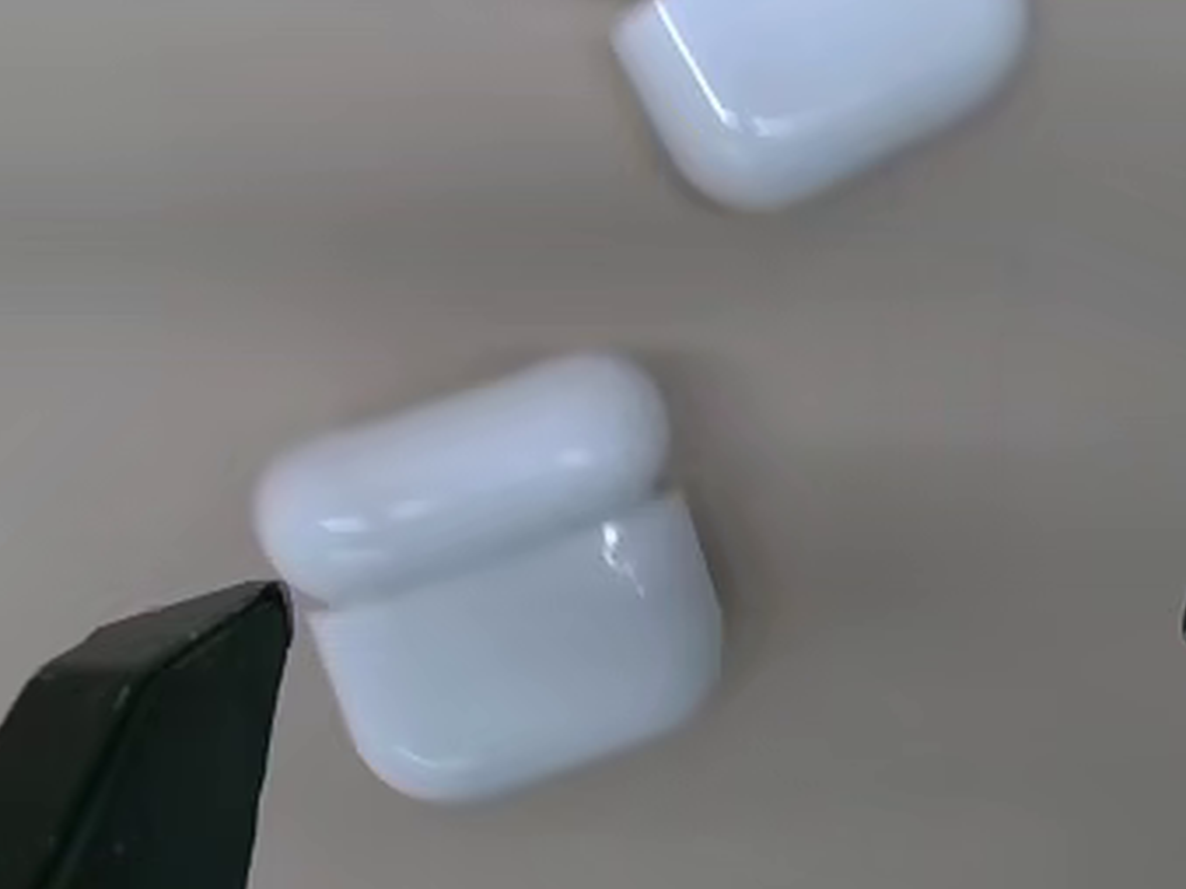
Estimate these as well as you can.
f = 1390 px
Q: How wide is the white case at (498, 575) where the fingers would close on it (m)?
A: About 0.048 meters.
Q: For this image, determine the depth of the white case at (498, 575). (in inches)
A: 6.6 inches, roughly.
